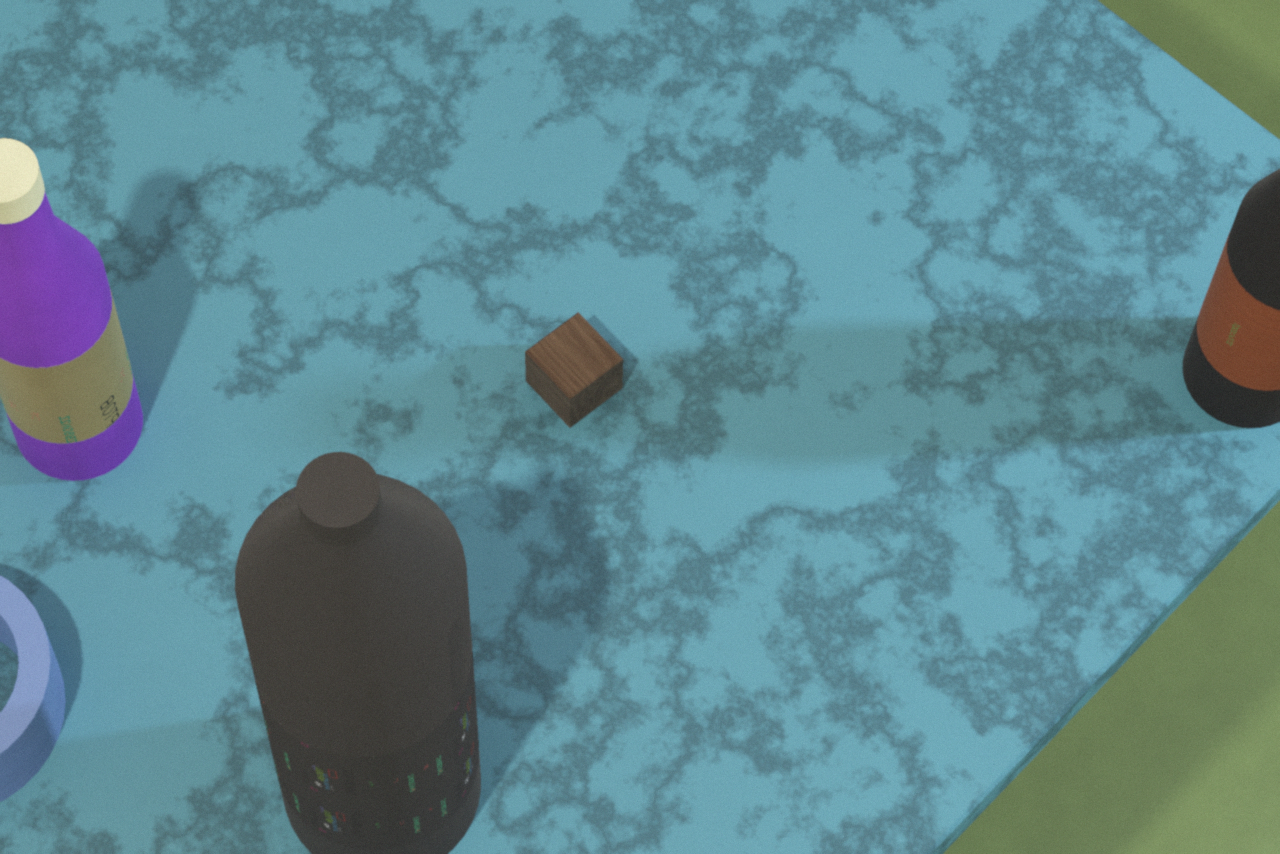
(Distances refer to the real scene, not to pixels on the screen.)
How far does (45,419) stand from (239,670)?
0.466ft

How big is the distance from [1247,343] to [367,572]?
1.548 ft

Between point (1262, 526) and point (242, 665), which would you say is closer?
point (242, 665)

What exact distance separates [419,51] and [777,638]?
0.357 meters

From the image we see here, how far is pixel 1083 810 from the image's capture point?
2.240 meters

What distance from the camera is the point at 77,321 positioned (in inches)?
53.96

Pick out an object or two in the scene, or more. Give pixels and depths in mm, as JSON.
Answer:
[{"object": "bottle", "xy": [363, 661], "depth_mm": 1197}]

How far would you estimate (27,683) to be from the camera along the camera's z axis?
1397 mm

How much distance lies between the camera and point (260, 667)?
123.4 cm

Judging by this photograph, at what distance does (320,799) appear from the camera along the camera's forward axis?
4.366 ft

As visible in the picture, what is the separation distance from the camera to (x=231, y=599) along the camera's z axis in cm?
146.8

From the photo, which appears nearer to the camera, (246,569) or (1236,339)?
(246,569)

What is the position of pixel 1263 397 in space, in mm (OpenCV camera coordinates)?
(288, -14, 1488)

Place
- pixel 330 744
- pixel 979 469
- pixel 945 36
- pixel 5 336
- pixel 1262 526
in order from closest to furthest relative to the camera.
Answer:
1. pixel 330 744
2. pixel 5 336
3. pixel 979 469
4. pixel 945 36
5. pixel 1262 526

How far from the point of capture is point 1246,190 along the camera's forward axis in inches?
61.98

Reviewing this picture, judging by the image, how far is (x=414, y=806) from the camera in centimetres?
133.8

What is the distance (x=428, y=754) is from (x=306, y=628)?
0.126 m

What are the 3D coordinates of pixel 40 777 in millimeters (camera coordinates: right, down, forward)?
(-266, 155, 1429)
